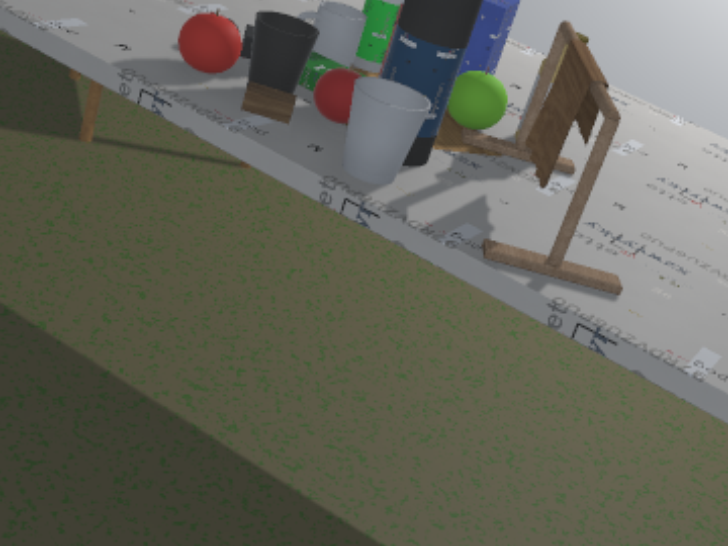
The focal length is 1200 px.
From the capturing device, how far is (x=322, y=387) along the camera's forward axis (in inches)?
86.02

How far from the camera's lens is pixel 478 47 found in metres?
1.692

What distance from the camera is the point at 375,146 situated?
1.359 meters

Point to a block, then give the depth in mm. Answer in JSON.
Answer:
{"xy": [269, 102], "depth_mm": 1462}

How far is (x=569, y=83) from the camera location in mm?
1397

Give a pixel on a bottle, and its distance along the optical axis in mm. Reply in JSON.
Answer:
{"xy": [383, 9], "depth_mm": 1714}

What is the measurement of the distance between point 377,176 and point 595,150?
0.266 meters

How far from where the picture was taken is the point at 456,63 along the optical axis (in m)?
1.422

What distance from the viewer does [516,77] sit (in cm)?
196.9

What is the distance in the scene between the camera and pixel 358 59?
175.3 centimetres

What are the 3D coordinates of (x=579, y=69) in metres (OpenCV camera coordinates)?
(0.249, -0.235, 1.375)

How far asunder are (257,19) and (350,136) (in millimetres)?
216

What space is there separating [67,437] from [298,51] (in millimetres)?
742

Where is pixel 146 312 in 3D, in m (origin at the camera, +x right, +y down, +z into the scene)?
(-0.396, 0.072, 2.239)

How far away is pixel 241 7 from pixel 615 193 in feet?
2.129

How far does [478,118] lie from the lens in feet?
5.338
